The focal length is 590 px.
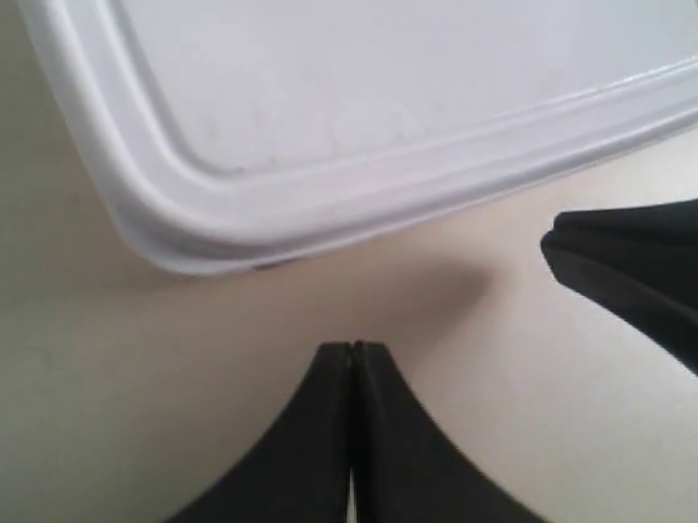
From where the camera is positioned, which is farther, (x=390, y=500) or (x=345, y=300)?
(x=345, y=300)

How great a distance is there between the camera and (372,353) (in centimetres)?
11.1

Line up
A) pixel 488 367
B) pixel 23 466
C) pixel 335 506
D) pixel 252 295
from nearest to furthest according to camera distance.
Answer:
pixel 335 506
pixel 23 466
pixel 252 295
pixel 488 367

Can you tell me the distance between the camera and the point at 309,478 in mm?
72

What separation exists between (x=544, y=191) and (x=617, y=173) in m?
0.04

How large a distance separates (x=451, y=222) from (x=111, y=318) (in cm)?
10.9

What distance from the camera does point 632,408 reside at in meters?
0.21

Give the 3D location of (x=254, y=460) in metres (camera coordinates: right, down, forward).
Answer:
(-0.012, 0.025, 0.076)

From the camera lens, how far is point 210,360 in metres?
0.17

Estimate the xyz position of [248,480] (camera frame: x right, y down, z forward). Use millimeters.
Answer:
(-12, 25, 72)

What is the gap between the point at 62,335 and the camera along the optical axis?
15.5 centimetres

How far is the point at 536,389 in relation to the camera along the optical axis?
0.20 m

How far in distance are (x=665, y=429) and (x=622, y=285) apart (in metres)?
0.10

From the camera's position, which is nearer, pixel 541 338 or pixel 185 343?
pixel 185 343

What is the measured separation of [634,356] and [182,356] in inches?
6.11

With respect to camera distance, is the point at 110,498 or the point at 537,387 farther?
the point at 537,387

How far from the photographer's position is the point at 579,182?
0.22 metres

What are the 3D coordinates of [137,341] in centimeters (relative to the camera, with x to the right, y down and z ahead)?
(-5.6, 2.1, 16.0)

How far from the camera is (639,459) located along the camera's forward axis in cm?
20.6

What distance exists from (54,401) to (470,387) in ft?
0.39

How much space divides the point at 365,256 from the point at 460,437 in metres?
0.06

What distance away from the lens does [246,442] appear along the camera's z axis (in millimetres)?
165

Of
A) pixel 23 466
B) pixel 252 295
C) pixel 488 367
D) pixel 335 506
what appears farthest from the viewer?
pixel 488 367
